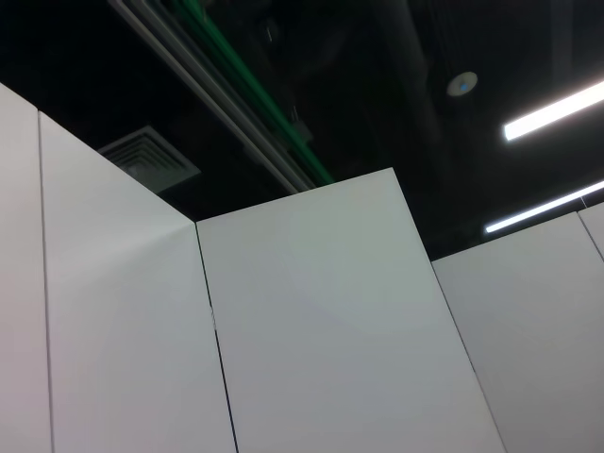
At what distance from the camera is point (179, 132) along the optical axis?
9.733 feet

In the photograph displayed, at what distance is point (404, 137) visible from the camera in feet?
12.239

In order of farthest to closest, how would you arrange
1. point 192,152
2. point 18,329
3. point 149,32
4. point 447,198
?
point 447,198, point 192,152, point 149,32, point 18,329

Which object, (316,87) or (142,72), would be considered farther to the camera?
(316,87)

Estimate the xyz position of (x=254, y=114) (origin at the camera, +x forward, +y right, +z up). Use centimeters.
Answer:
(298.2, -21.4, 59.8)

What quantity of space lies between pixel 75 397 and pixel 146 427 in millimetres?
125

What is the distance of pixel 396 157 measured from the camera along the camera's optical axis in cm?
388.9

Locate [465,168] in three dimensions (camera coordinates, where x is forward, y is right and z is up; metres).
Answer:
(4.156, 1.224, 0.442)

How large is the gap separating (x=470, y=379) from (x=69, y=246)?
0.598 m

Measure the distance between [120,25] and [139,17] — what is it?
10.3cm

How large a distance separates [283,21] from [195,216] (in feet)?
4.459

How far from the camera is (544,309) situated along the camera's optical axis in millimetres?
1410

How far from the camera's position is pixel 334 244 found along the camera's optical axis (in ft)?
3.303

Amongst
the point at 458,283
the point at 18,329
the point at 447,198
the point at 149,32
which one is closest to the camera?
the point at 18,329

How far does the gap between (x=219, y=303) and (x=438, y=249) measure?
434.8 centimetres

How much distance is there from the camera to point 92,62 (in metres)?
2.480

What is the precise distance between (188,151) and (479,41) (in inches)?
67.87

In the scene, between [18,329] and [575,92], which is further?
[575,92]

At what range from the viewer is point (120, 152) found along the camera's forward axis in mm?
2954

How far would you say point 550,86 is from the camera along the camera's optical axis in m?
3.667

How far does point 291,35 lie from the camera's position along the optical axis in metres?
2.836

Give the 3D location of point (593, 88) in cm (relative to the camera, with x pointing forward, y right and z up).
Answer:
(368.1, 188.6, 89.9)

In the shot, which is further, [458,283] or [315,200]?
[458,283]
